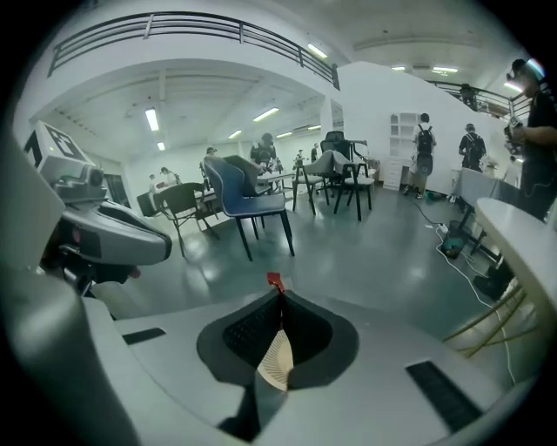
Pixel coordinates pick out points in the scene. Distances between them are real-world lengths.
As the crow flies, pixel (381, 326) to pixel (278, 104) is 5.1 m.
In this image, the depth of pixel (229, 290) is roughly 0.8 m.
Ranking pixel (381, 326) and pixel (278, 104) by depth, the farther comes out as pixel (278, 104).
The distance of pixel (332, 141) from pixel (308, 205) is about 1.2 m.
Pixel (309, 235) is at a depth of 1.3 m.
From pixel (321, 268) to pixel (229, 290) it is 0.7 m.
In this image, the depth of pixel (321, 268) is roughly 0.9 m.
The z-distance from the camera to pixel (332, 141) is 2.0 m.
